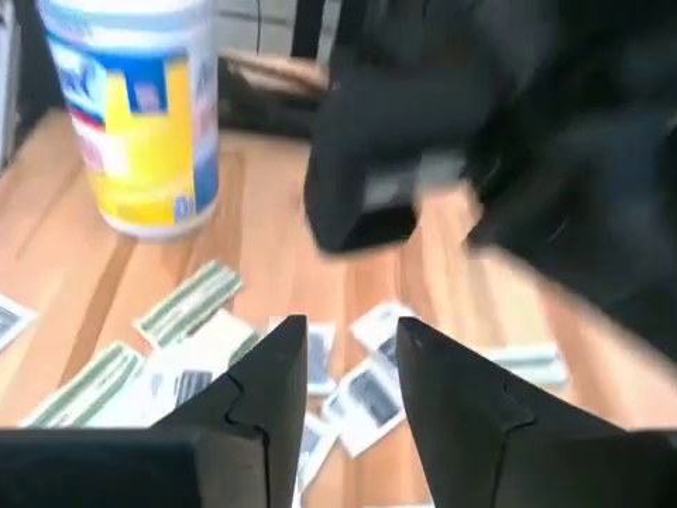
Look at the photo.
What's the distance from my viewpoint to pixel 263,112?
Answer: 45.0 centimetres
From the camera's point of view, is pixel 380,215 or pixel 483,93 farther away?
Answer: pixel 380,215
Find the distance between pixel 263,112 and pixel 380,215.
Answer: 34.1 centimetres
